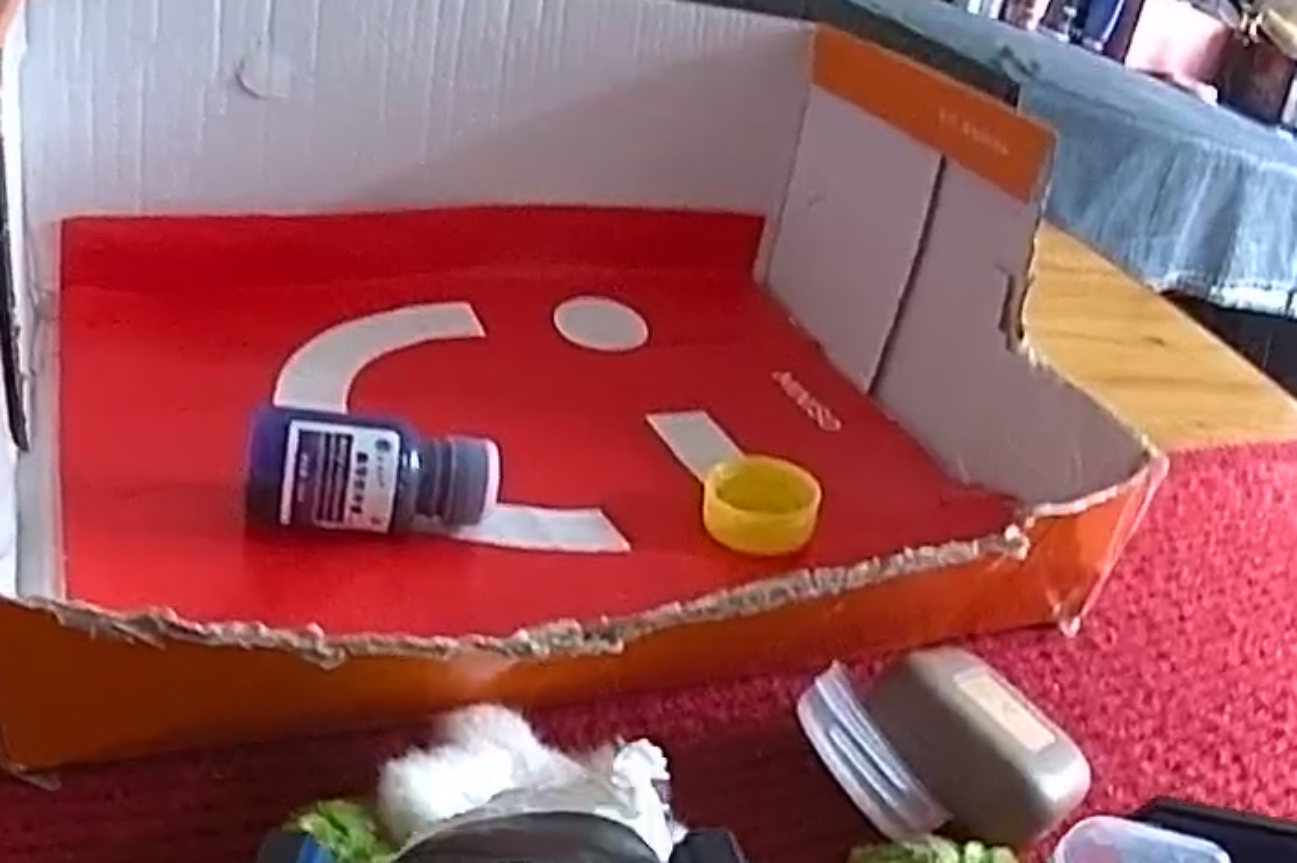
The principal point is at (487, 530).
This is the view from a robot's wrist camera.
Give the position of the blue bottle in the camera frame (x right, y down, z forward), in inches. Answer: (-1.2, -0.9, 10.1)
